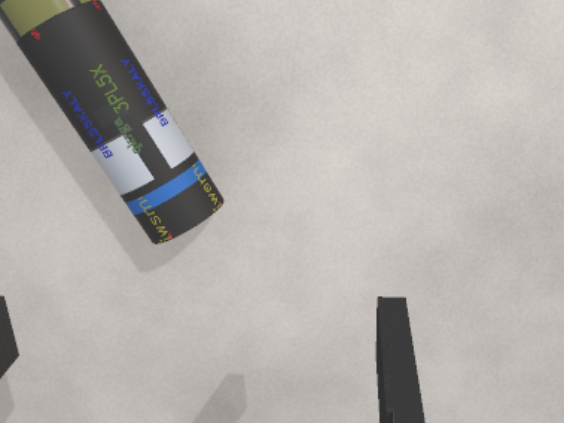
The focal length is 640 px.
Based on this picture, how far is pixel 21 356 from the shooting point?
19.9 centimetres

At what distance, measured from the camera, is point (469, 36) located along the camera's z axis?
0.157 metres

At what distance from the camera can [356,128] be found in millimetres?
167

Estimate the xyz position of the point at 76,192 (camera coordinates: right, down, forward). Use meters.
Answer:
(-0.054, -0.005, 0.180)

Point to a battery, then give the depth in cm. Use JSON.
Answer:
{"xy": [97, 82], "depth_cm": 14.9}

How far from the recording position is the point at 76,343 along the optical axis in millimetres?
196

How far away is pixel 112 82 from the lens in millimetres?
150

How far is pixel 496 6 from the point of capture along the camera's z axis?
0.154m

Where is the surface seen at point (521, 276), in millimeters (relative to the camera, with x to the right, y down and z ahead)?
(68, 18, 176)

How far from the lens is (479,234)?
0.173m

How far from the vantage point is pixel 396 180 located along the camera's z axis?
170 millimetres
